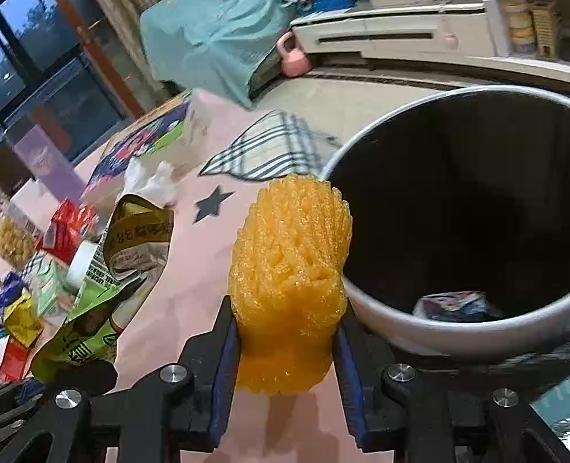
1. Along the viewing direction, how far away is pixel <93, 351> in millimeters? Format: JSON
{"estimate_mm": 154}
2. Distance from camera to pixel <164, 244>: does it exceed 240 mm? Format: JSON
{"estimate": false}
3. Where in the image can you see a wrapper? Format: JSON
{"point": [454, 306]}
